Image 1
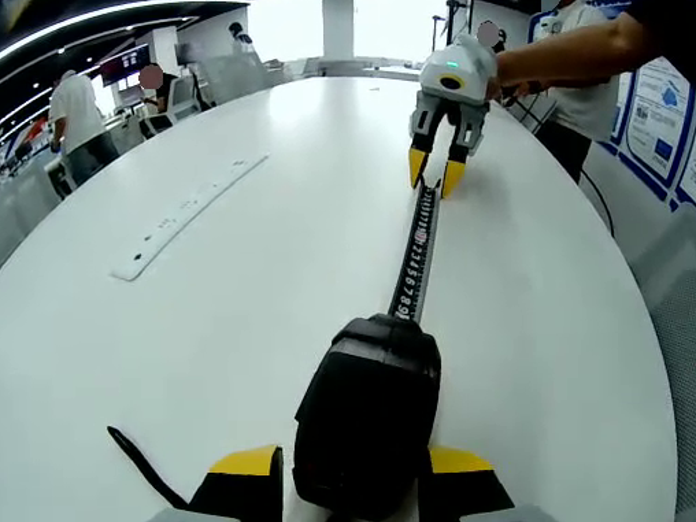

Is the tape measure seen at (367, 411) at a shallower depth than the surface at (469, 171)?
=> yes
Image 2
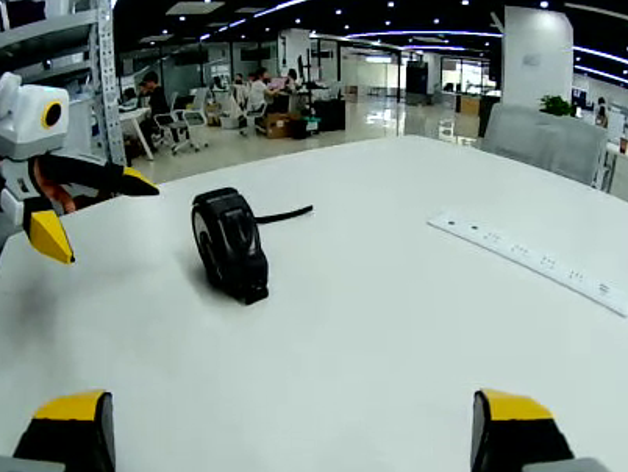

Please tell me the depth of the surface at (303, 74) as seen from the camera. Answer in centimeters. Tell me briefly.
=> That's 532.1 cm.
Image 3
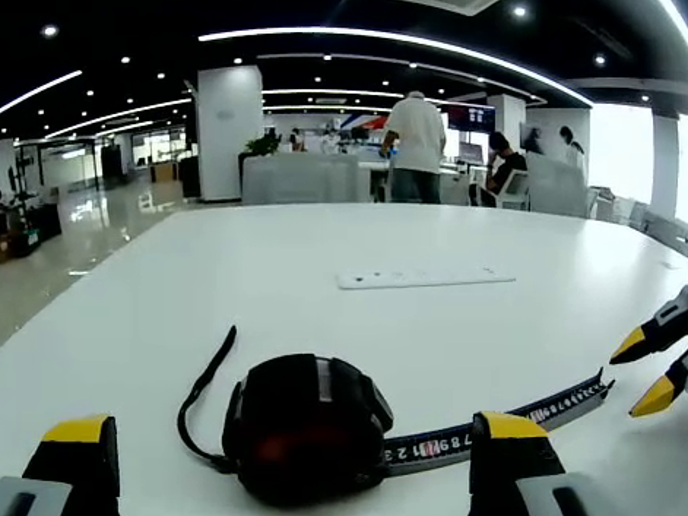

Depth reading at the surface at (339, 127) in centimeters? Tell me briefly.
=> I'd say 542.5 cm.
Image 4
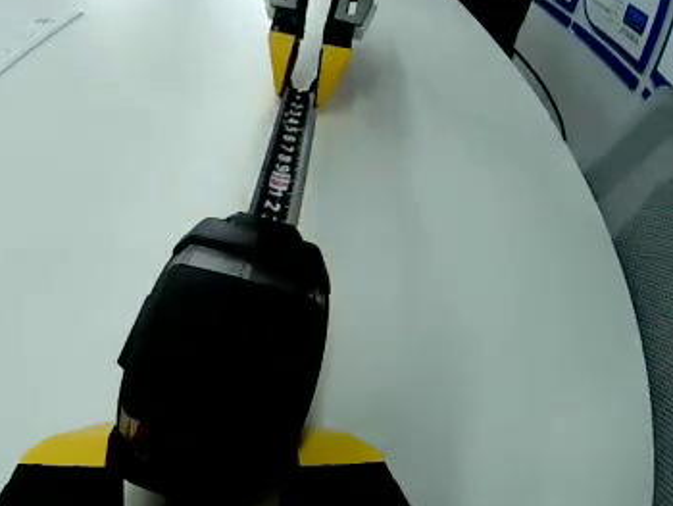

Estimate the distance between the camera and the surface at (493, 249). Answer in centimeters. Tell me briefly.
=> Somewhere near 25.3 cm.
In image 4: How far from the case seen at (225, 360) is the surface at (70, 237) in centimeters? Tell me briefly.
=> It's about 14.9 cm.
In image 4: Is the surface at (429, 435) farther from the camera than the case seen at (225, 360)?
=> yes
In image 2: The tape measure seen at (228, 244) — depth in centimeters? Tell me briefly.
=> Depth: 27.1 cm.
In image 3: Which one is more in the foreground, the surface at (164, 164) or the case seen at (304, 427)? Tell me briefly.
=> It's the case seen at (304, 427).
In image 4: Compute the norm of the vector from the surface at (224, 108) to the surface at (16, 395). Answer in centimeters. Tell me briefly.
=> Around 22.4 cm, point to point.
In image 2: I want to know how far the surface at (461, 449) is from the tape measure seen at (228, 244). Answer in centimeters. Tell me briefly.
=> I'd say 23.3 cm.
